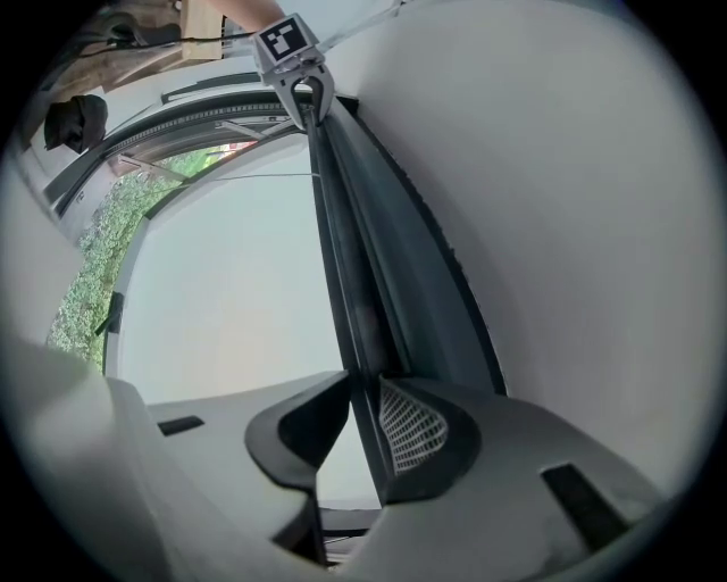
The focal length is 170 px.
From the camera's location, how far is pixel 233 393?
18.7 centimetres

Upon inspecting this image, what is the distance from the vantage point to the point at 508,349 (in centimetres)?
14.2

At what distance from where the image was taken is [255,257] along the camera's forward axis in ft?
0.90

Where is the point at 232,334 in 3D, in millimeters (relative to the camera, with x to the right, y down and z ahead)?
(-204, 74, 223)

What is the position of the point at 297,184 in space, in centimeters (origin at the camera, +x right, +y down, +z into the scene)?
(-15.1, -23.1, 34.1)

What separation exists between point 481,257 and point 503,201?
6.3 cm

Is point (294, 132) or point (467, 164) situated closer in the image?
point (467, 164)

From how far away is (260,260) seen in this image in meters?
0.27

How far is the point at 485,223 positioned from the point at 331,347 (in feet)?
0.76

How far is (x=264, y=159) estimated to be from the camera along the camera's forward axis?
393 mm

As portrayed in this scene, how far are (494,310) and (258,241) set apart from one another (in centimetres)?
37.7

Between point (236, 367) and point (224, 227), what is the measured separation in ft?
0.97

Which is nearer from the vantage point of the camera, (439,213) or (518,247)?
(518,247)

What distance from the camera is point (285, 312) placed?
0.23 m

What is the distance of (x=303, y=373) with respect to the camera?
0.20 meters

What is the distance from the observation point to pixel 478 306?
0.17 meters

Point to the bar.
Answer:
(348, 274)
